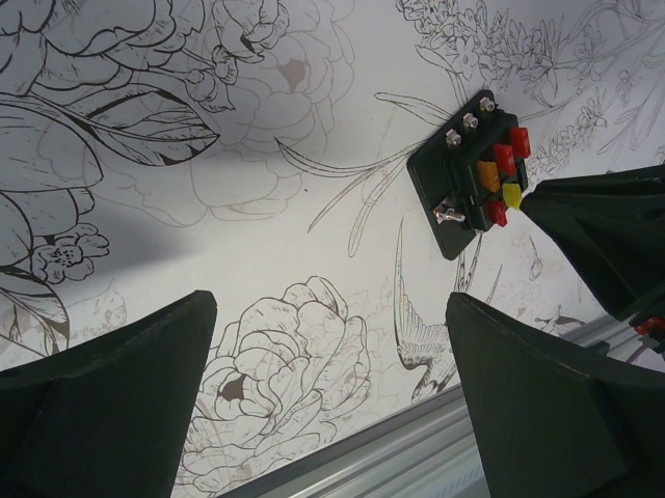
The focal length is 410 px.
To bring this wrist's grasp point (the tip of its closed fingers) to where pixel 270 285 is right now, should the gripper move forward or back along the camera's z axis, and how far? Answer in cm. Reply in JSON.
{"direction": "forward", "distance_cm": 4.9}

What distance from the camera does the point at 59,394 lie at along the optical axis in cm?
6.8

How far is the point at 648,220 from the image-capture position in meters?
0.169

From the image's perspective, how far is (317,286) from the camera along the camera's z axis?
8.53 inches

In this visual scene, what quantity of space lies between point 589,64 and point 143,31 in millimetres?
302

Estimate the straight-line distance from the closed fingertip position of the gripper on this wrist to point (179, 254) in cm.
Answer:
6.1

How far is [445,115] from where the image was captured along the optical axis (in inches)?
8.88

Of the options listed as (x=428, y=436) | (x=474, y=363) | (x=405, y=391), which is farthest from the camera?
(x=428, y=436)

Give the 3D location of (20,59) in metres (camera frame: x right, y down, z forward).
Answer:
(-0.091, -0.056, 0.118)

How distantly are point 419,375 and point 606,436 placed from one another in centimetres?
25.8

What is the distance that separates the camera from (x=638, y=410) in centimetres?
5.5

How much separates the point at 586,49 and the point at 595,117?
6.5 centimetres

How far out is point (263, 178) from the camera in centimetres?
17.6

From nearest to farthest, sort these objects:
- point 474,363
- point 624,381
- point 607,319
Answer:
1. point 624,381
2. point 474,363
3. point 607,319

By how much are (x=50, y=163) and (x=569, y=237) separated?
238 millimetres

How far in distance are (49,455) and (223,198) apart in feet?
0.382

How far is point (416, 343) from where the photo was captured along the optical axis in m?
0.291

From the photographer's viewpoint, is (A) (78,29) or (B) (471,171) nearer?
(A) (78,29)

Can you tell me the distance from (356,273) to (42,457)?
0.579 feet

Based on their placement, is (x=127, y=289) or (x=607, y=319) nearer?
(x=127, y=289)

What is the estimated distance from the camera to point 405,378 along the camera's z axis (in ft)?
0.984

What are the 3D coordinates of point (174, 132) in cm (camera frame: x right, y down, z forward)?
(-5.8, -4.3, 14.8)

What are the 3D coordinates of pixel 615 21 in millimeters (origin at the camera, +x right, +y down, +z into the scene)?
(204, -166, 291)

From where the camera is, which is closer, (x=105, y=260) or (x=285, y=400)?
(x=105, y=260)

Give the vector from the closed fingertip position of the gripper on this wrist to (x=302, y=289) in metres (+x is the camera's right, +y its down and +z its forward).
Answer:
(-0.009, 0.003, 0.062)

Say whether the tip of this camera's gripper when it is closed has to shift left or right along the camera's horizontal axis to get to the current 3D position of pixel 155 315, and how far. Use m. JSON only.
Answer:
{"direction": "left", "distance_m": 0.044}

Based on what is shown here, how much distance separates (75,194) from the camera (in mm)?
138
